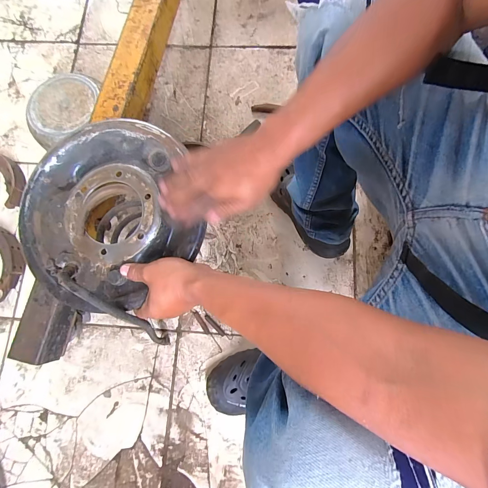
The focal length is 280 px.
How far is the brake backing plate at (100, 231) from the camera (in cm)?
38.3
